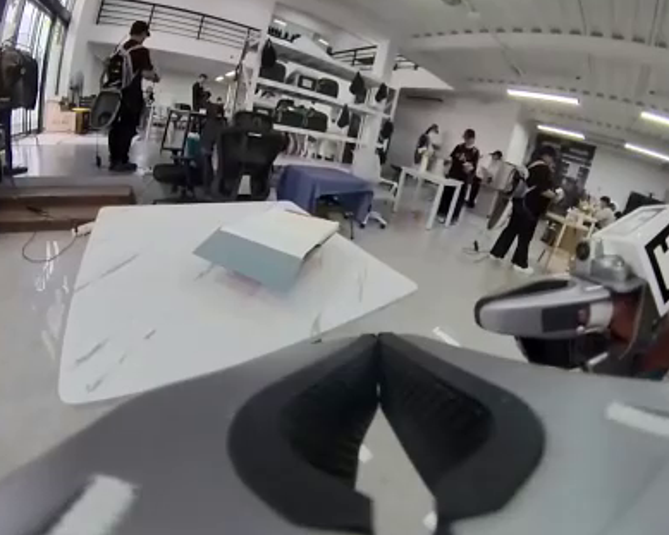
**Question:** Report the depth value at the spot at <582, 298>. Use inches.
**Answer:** Approximately 5.8 in

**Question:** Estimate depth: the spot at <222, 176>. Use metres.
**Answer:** Approximately 1.883 m

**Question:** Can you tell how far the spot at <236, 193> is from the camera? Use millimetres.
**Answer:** Approximately 1950 mm

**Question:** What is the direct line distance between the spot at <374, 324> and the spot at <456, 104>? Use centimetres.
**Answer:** Approximately 532.5 cm

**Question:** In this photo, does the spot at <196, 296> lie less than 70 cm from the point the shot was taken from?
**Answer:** Yes

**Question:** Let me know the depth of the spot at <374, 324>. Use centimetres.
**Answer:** Approximately 166.0 cm

